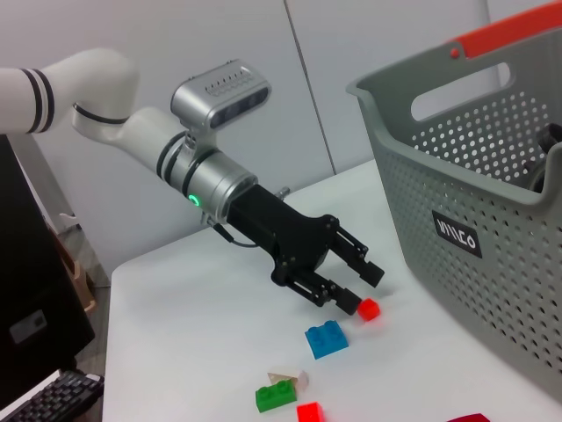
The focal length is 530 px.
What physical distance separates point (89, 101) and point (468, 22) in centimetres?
62.5

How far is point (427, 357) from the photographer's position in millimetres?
430

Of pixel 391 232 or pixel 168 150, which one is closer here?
pixel 168 150

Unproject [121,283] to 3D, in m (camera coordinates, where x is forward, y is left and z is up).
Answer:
(0.759, 0.234, -0.099)

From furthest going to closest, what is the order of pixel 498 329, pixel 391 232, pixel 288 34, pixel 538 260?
pixel 288 34
pixel 391 232
pixel 498 329
pixel 538 260

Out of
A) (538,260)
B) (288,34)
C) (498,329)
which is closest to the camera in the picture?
(538,260)

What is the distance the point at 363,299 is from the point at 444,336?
10.3cm

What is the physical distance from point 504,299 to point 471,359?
3.30 inches

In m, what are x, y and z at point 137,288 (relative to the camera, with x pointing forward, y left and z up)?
(0.727, 0.203, -0.102)

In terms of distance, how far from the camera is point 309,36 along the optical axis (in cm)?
80.8

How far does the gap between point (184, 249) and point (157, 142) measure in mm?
313

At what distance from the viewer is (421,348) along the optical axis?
0.440 meters

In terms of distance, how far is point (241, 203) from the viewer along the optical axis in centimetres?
48.9

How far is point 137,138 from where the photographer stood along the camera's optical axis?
20.29 inches

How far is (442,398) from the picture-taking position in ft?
1.271

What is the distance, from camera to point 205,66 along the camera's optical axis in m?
0.784

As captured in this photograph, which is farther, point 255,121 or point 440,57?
point 255,121

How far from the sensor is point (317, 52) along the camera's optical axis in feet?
2.682

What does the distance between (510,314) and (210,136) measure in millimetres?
289

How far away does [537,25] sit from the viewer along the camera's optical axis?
52.4 centimetres

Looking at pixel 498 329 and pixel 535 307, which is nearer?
pixel 535 307

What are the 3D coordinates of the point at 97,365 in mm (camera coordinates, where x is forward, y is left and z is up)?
(1982, 699, -560)

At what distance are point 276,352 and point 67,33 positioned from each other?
525 millimetres
